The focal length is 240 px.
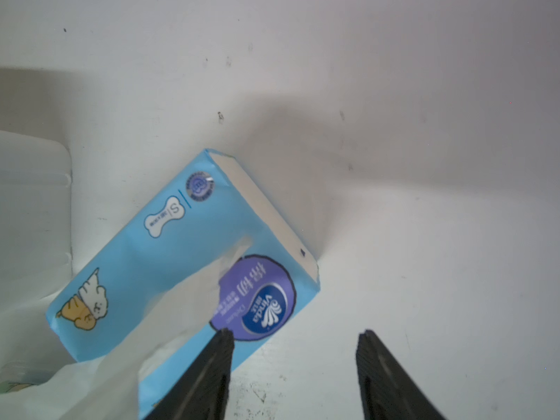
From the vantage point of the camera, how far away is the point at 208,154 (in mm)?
125

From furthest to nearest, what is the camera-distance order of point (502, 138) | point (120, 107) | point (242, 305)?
point (120, 107) → point (502, 138) → point (242, 305)

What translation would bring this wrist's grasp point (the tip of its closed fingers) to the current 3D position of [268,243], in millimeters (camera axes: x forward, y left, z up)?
(28, 11, 34)

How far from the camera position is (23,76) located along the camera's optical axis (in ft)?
0.663

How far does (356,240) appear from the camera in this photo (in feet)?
0.579

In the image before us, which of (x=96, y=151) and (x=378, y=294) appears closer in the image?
(x=378, y=294)

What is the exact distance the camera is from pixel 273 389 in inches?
7.61

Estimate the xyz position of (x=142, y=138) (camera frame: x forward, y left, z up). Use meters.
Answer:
(0.192, 0.108, 0.053)

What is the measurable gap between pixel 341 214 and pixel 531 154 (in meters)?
0.138

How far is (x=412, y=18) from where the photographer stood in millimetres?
161

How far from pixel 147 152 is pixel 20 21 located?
0.470 feet

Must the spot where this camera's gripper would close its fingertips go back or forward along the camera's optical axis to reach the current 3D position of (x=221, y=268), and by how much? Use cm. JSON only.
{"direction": "forward", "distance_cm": 2.3}

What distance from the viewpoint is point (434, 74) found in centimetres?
16.2

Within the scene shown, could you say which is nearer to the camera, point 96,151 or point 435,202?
point 435,202

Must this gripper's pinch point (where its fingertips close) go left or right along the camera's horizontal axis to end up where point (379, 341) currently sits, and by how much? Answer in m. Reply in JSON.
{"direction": "right", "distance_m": 0.031}

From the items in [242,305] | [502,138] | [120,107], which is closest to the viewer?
[242,305]

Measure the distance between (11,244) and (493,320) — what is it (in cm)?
34.1

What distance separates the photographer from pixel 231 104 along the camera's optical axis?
7.14 inches

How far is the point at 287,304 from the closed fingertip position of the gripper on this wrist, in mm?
32

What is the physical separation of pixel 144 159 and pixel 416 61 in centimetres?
21.7

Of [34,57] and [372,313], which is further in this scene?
[34,57]

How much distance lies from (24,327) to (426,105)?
0.375m

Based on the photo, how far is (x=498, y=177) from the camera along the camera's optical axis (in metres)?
0.161

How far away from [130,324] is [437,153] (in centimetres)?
22.0

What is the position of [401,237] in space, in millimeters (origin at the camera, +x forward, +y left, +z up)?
(172, -91, -19)

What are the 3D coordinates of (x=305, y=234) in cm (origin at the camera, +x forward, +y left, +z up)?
(18.1, -2.0, -1.8)

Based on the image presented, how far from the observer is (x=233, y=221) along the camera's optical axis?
0.404ft
